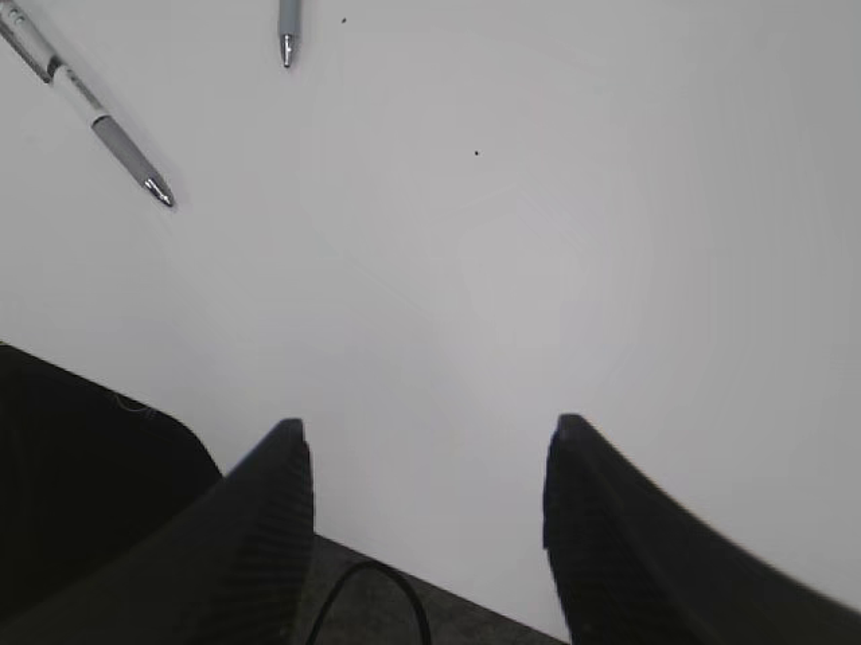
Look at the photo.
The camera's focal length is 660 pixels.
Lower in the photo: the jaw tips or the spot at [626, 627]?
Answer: the spot at [626, 627]
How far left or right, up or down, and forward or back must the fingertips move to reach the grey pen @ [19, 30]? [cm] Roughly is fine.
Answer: left 21, up 6 and forward 28
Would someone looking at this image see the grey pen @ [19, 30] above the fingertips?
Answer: yes
